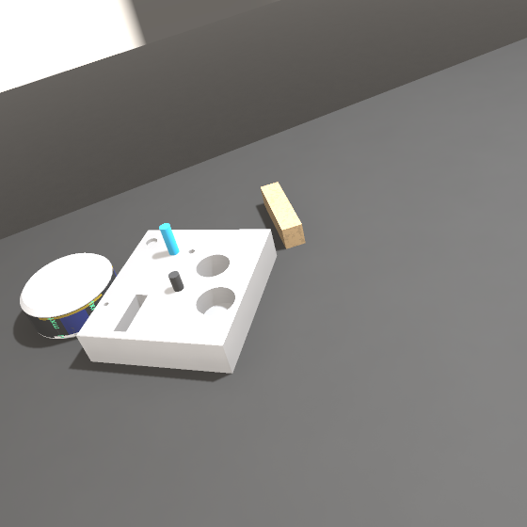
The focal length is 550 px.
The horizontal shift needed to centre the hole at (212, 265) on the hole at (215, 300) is 5 centimetres.
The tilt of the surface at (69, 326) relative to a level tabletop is 90 degrees.
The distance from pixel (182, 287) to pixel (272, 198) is 15 centimetres.
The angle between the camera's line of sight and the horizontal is 38 degrees.
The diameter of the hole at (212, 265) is 3 centimetres.
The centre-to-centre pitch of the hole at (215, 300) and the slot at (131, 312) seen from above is 7 centimetres.
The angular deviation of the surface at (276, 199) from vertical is 90 degrees.
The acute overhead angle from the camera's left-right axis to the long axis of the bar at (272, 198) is 76 degrees.
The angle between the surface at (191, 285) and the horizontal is 0 degrees.
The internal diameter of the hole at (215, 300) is 3 centimetres.
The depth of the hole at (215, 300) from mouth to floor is 2 centimetres.
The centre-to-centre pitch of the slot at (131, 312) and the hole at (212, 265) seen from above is 8 centimetres.
